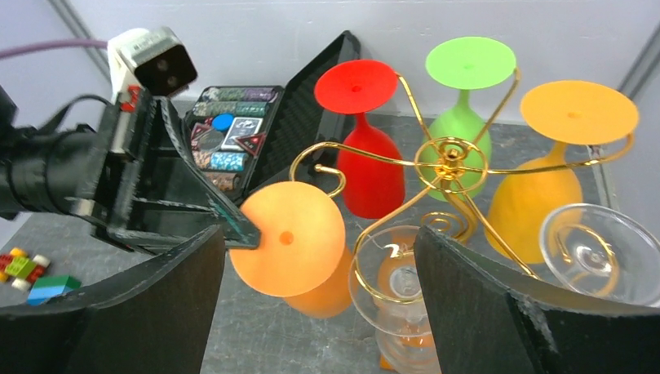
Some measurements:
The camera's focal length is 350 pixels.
Q1. What depth does the camera see the spot at pixel <604, 247> at (millimetres)?
A1. 215 millimeters.

Q2. Depth difference? the spot at pixel <45, 70> vs. the spot at pixel <108, 282>. Give it in millimetres.
A2. That's about 732 millimeters.

Q3. Guess how far the spot at pixel <488, 47> is from the lens. Give it in millimetres.
A3. The camera is 325 millimeters from the spot at pixel <488, 47>.

Q4. Tell me how far into the scene the spot at pixel <222, 140> sits, measured from the camera. Give it in millimetres.
A4. The depth is 732 millimeters.

